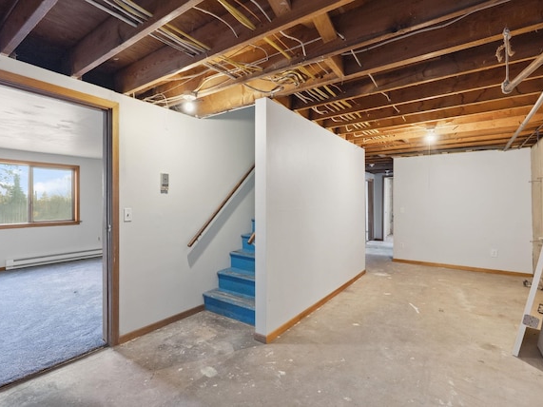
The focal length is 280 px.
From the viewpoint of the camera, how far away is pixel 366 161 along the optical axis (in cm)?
708

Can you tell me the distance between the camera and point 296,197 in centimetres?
294

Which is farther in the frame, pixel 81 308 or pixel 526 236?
pixel 526 236

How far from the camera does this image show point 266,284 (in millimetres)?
2513

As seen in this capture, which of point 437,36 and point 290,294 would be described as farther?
point 290,294

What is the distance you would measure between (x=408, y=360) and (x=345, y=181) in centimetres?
247

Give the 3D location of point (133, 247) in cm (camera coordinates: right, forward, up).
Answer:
(-126, 254, -40)

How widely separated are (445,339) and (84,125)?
4.96 m

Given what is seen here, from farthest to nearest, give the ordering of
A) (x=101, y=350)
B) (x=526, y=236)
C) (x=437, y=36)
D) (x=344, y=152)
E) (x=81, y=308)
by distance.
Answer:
(x=526, y=236) > (x=344, y=152) > (x=81, y=308) > (x=101, y=350) > (x=437, y=36)

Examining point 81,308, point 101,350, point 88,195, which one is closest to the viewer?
point 101,350

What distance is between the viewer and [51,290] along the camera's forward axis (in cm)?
392

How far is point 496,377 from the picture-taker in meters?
2.07

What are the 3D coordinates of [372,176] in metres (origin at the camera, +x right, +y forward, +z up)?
(3.20, 9.08, 0.86)

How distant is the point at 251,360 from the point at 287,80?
237 cm

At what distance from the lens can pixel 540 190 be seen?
4494 millimetres

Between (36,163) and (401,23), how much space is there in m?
6.60

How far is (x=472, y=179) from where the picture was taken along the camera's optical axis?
533cm

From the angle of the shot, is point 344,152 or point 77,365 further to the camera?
point 344,152

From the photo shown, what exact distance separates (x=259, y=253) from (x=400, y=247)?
14.5 feet

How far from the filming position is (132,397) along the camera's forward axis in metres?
1.79

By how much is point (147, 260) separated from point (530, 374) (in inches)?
126

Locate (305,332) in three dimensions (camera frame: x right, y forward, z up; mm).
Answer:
(327, 2734, -1245)

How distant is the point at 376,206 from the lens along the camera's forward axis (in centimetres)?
916
